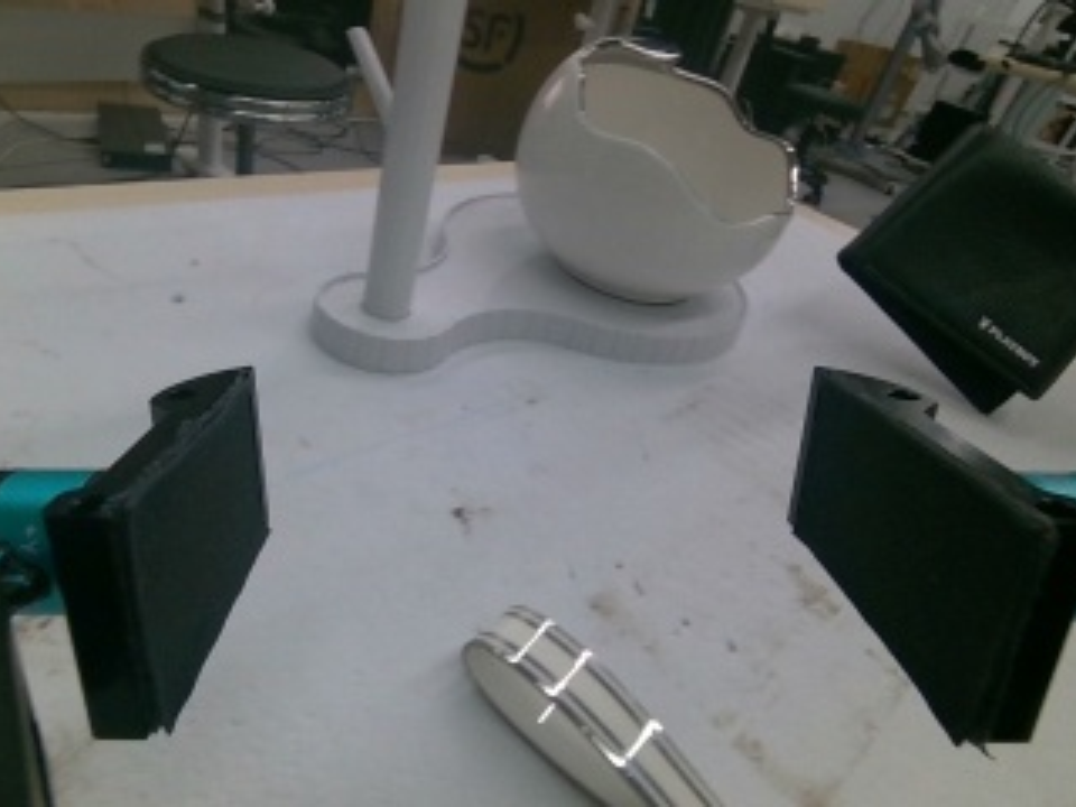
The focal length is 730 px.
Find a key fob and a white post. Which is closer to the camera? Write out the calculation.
Key fob: at (583, 714), depth: about 16.1 cm
White post: at (415, 152), depth: about 26.2 cm
Comparison: 16.1 < 26.2
Closer: key fob
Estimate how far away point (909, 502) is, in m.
0.082
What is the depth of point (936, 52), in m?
3.500
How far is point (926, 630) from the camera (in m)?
0.080
